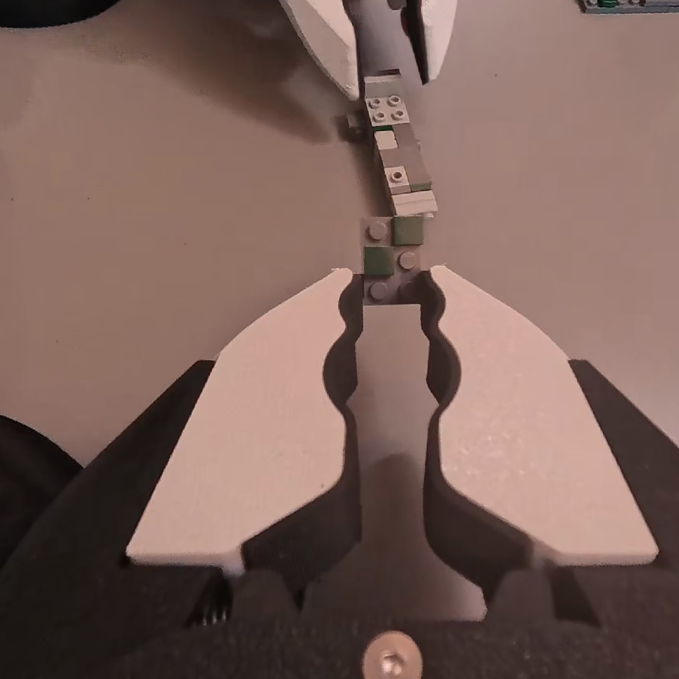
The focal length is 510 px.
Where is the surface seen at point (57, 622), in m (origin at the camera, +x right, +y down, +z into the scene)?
(-0.030, 0.031, 0.063)

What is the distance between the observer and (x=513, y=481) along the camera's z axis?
71mm

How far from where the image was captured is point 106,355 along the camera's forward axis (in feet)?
0.610

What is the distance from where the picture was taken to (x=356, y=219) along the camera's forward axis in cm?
20.5

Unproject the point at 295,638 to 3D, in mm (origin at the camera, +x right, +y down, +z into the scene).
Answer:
(-4, 30, 54)

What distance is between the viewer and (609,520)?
0.065m

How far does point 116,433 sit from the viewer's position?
0.175 metres

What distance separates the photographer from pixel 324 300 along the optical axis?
113 millimetres

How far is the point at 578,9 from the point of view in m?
0.255

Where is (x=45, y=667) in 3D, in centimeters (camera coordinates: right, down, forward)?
(-3.0, 3.3, 5.9)

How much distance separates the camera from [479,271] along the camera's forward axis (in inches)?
7.64

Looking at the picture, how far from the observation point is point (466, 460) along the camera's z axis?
2.95 inches
